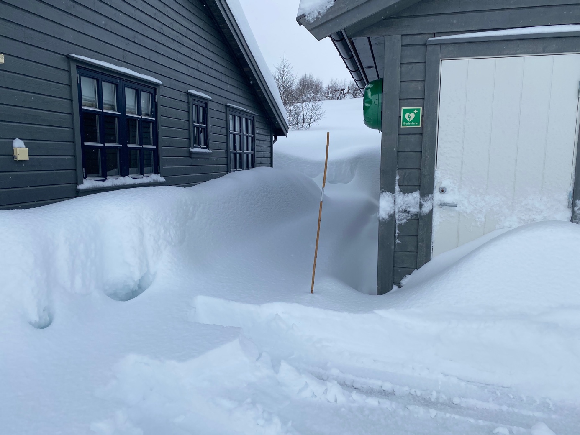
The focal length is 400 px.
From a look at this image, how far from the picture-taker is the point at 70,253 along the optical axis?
3.48 m

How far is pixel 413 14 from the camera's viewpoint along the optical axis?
14.1 ft

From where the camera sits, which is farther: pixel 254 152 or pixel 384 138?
pixel 254 152

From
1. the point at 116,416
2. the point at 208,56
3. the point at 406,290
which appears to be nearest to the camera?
the point at 116,416

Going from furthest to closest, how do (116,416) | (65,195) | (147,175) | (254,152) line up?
(254,152)
(147,175)
(65,195)
(116,416)

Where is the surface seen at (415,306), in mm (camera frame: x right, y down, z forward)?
(1110, 785, 3537)

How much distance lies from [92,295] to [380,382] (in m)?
2.49

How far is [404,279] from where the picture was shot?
463cm

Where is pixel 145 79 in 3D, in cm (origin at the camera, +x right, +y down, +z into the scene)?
(-228, -219, 634)

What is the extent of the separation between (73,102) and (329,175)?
12969mm

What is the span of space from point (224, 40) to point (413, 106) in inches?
243

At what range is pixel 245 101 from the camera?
10.5 meters

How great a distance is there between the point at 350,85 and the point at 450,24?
1710 inches

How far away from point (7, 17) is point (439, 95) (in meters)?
4.56

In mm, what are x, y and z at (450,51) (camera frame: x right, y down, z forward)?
(1695, -1761, 4242)

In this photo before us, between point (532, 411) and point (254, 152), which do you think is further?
point (254, 152)

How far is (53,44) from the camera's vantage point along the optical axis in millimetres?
4668

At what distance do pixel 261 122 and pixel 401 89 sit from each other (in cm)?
804

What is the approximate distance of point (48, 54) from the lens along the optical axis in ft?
15.1

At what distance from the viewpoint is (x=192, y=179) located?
8047 millimetres

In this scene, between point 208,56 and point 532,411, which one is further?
point 208,56

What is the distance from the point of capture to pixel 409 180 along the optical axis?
14.8ft

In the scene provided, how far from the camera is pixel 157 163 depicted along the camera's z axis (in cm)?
691
